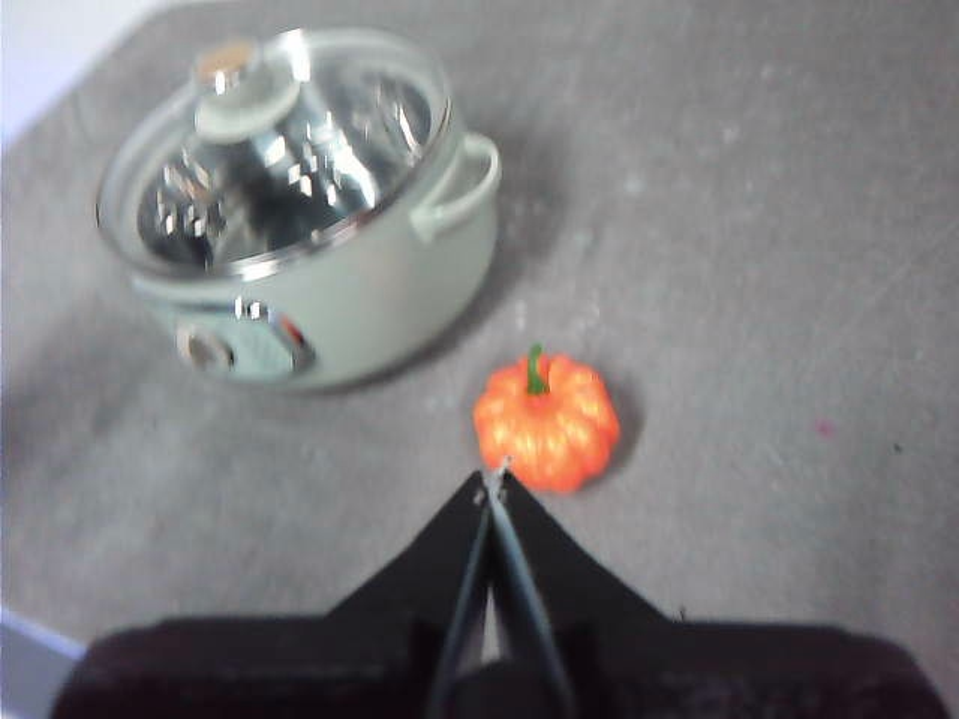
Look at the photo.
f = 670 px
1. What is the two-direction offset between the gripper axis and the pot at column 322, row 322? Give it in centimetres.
left: 9.9 cm, down: 5.3 cm
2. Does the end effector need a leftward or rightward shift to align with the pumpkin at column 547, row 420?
right
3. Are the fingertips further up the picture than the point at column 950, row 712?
yes
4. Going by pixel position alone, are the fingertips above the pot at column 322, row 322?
no
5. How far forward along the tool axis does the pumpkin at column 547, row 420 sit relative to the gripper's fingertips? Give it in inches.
8.5 in
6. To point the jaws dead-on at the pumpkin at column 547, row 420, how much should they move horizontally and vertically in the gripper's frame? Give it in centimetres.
right: 3.1 cm, down: 9.3 cm
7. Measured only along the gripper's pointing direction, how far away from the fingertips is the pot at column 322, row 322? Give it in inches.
10.4 in
